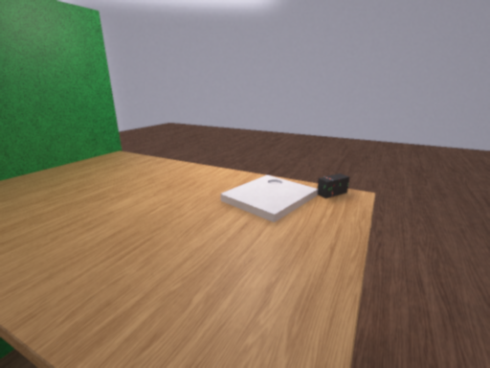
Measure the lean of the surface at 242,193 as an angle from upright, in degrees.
90°

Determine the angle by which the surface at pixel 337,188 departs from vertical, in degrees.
0°

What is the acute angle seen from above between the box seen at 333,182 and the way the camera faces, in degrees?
60°

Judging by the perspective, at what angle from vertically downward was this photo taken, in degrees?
69°

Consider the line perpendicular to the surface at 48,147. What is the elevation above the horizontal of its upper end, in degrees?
0°

